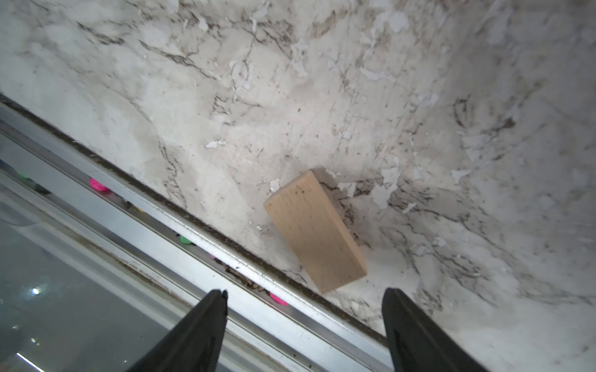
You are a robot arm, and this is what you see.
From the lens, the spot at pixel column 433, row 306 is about 12.0 cm away.
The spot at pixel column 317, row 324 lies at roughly 13.6 cm from the camera.
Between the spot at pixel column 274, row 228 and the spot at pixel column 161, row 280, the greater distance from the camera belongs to the spot at pixel column 161, row 280.
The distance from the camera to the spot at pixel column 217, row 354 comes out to 9.4 cm.
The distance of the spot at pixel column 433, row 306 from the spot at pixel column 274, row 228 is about 10.1 cm.
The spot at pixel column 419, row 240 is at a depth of 11.2 cm.
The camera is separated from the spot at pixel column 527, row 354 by 11.6 cm.
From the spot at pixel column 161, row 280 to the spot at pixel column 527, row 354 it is 23.1 cm.
